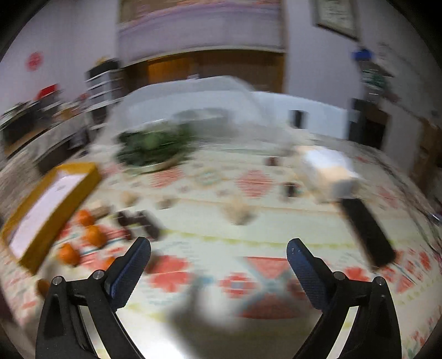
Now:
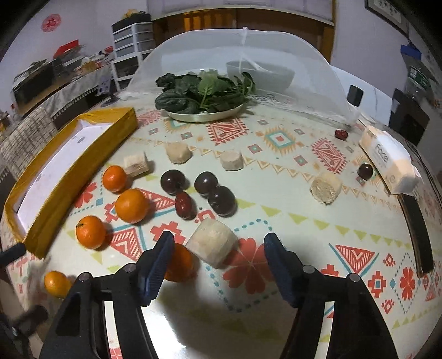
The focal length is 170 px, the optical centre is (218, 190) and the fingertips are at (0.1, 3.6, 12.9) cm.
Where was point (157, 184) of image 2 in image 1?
[112, 222]
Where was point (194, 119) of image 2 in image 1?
[142, 171]
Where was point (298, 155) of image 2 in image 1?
[220, 189]
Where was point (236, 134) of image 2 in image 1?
[172, 180]
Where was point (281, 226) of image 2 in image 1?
[195, 246]
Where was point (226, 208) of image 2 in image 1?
[155, 235]
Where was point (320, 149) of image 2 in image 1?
[245, 179]
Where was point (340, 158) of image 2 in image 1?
[267, 183]
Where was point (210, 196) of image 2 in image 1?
[146, 228]
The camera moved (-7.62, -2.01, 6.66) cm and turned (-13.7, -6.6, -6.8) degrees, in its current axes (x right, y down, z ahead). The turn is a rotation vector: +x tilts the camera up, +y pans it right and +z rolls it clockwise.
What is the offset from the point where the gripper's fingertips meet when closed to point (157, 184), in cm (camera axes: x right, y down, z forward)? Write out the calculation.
Same point in image 1: (112, 222)
Lens distortion: too large to triangulate
Depth: about 20.2 cm
Right of the camera: about -7.5 cm
Down from the camera: about -0.8 cm
Offset = (right, down, depth) - fingertips = (-7.5, -0.8, 20.2) - (0.1, 3.6, 12.9) = (-7.6, -4.4, 7.3) cm
Would the fingertips close on that exact spot? no
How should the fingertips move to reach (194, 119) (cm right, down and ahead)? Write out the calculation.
Same point in image 1: (142, 171)
Lens distortion: too large to triangulate
Depth: about 28.5 cm
Right of the camera: about -4.4 cm
Down from the camera: about -12.8 cm
Offset = (right, down, depth) - fingertips = (-4.4, -12.8, 28.5) - (0.1, 3.6, 12.9) = (-4.5, -16.4, 15.6) cm
Would the fingertips close on that exact spot? no
